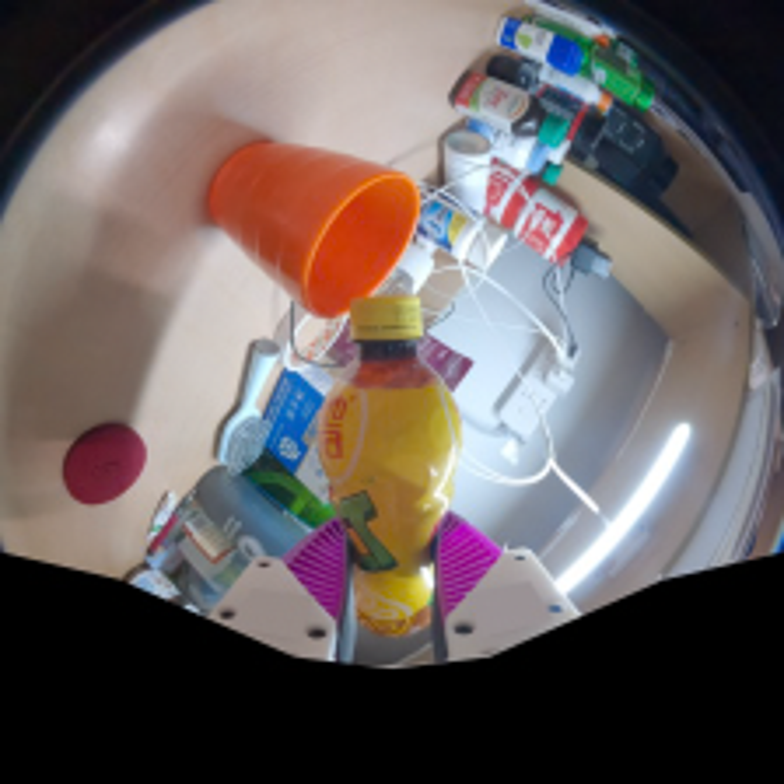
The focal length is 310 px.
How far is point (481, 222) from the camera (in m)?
0.275
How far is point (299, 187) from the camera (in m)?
0.093
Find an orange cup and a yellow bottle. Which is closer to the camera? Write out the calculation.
Orange cup: at (337, 239), depth: about 15.6 cm
Yellow bottle: at (390, 435), depth: about 9.4 cm
Depths: 9.4 < 15.6
Answer: yellow bottle
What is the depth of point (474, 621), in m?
0.060
